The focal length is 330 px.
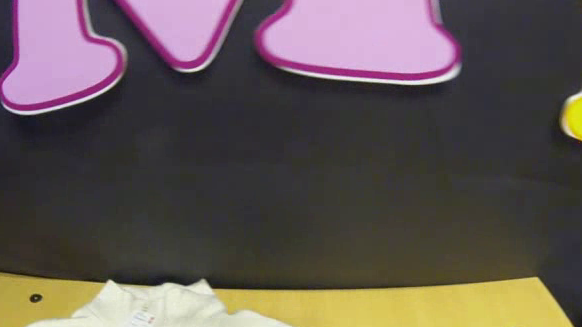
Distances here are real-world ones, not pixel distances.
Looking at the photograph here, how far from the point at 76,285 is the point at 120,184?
0.923ft

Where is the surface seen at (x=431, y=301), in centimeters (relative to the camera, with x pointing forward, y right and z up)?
(38.7, 20.8, -20.5)

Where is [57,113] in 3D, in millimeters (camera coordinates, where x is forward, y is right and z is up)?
(233, -202, 66)

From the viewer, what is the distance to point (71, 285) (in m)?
0.395

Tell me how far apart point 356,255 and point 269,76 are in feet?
0.826

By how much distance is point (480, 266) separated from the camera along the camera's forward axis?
389 mm

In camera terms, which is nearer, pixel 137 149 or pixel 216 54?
pixel 216 54

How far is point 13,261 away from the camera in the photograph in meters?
0.358

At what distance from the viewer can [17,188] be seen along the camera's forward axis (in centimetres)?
27.5

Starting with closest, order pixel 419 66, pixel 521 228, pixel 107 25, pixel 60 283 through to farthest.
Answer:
pixel 107 25
pixel 419 66
pixel 521 228
pixel 60 283

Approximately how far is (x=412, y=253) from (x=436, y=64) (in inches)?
9.98

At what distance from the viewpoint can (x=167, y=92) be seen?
0.790ft

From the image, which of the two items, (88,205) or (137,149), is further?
(88,205)

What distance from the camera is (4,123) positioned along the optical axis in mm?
227

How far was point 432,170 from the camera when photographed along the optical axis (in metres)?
0.296

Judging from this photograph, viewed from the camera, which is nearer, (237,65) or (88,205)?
(237,65)

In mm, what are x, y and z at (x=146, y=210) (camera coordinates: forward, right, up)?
(310, -151, -51)

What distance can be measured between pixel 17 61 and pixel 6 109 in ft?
0.201

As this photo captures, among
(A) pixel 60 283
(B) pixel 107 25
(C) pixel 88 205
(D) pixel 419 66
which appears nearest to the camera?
(B) pixel 107 25

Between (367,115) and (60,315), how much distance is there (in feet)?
1.620

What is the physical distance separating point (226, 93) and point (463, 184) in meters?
0.251

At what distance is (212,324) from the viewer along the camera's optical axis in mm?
327

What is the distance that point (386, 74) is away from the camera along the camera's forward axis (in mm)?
244
